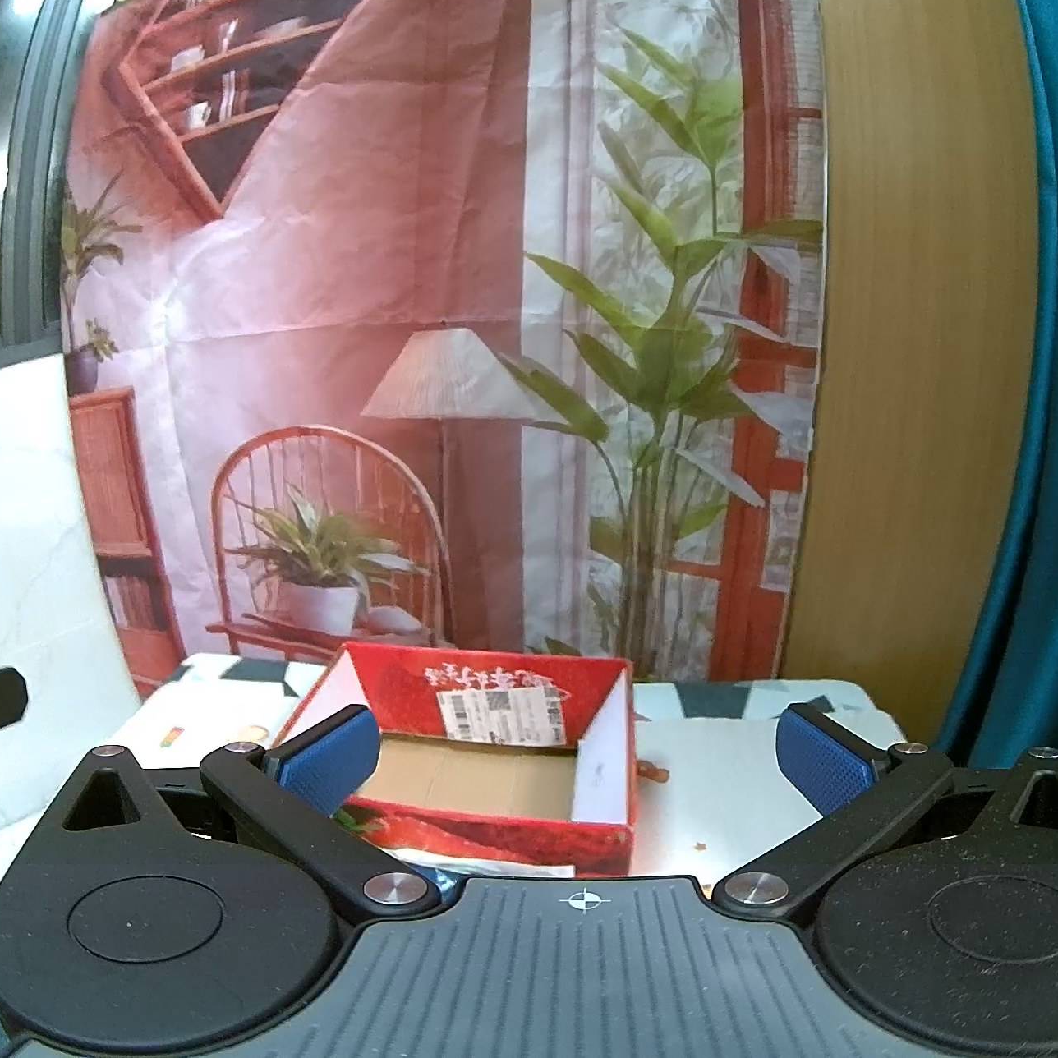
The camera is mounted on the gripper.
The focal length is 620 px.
the printed shipping label at (517, 715) → the red strawberry box at (508, 756) length: 0.053m.
the red strawberry box at (508, 756) observed depth: 0.656m.
est. length of the printed shipping label at (517, 715): 0.132m.
